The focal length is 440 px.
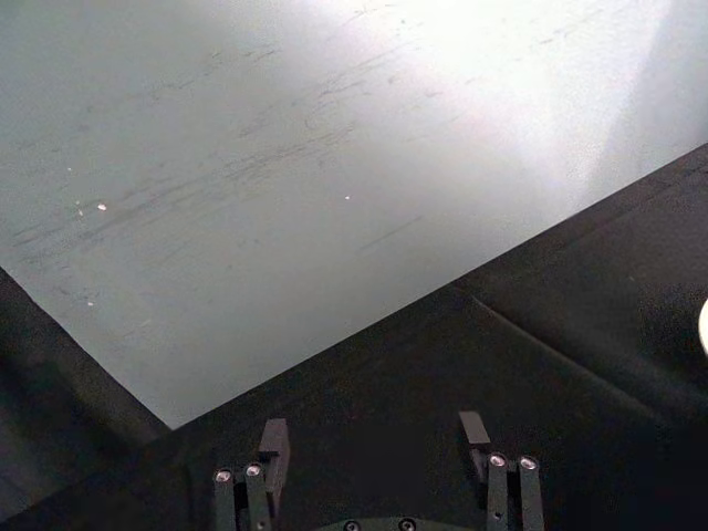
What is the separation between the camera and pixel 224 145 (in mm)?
606

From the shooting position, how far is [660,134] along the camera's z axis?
2.855ft

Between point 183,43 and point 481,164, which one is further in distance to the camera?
point 481,164

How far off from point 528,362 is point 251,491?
25.0 cm

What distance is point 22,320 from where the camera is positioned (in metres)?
0.504

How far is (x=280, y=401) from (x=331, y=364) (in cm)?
5.5

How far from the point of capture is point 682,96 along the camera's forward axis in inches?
33.81

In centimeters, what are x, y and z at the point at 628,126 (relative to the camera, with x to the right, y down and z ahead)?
(52.9, -25.6, 83.6)

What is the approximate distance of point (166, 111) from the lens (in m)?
0.571

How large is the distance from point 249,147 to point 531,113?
48.4cm

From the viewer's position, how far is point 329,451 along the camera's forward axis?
31.8 cm

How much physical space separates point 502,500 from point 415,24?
2.156ft

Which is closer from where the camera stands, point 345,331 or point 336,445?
point 336,445

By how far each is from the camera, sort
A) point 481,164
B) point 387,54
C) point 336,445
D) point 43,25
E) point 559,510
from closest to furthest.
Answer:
point 559,510
point 336,445
point 43,25
point 387,54
point 481,164

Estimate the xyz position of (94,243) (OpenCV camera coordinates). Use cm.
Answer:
(-35.7, -2.0, 59.2)

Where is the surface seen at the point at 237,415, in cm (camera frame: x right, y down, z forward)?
(-10.5, 13.9, 38.5)

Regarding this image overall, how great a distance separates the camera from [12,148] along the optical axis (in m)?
0.530

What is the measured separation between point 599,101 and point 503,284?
0.580 m

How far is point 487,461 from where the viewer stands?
0.157 metres

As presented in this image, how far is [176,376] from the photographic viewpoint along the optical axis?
2.274 ft

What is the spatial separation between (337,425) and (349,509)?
2.66 inches

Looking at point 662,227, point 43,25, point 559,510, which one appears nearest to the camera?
point 559,510
